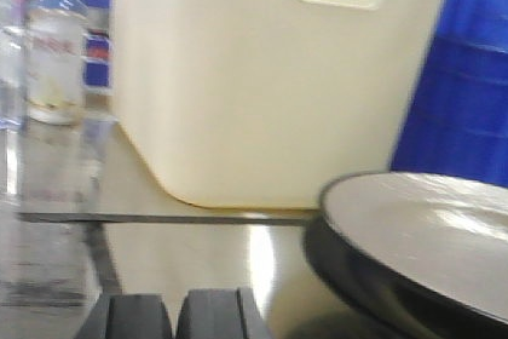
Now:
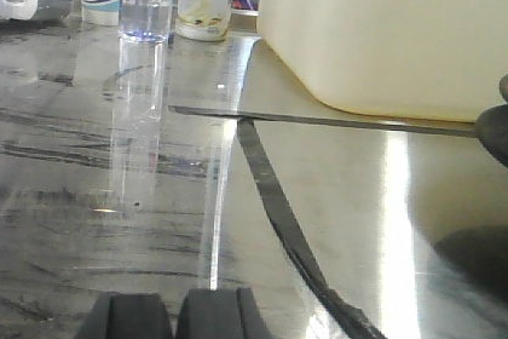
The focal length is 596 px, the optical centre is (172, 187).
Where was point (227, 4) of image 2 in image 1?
[80, 85]
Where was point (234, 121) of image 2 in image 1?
[85, 227]
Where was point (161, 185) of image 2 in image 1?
[3, 323]
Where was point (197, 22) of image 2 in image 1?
[51, 107]
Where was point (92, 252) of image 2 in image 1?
out of view
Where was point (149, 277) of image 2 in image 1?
out of view
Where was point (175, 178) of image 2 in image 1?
[20, 311]
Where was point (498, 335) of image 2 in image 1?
out of view
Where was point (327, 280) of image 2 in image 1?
out of view
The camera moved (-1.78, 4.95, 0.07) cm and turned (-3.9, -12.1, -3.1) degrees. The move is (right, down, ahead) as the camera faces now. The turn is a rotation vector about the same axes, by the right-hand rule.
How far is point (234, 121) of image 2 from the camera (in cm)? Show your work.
Same point in image 1: (85, 227)
Lens distortion: small
With the camera's turn undone = (85, 227) rotated by (3.9, 12.1, 3.1) degrees = (211, 185)
Shift in y = 185 − 121 = 64 px
Pixels from centre = 185 − 187 = -2 px
Depth = (focal length × move down − pixels from centre × move ahead) ÷ shift = (596 × 4.95 − (-2) × 0.07) ÷ 64 = (2950.2 − (-0.14)) ÷ 64 = 2950.34 ÷ 64 = 46.1 cm
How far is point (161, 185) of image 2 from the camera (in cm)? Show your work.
Same point in image 1: (3, 323)
Lens distortion: small
With the camera's turn undone = (3, 323) rotated by (3.9, 12.1, 3.1) degrees = (129, 271)
Shift in y = 271 − 185 = 86 px
Pixels from centre = 271 − 187 = 84 px
Depth = (focal length × move down − pixels from centre × move ahead) ÷ shift = (596 × 4.95 − 84 × 0.07) ÷ 86 = (2950.2 − 5.88) ÷ 86 = 2944.32 ÷ 86 = 34.2 cm
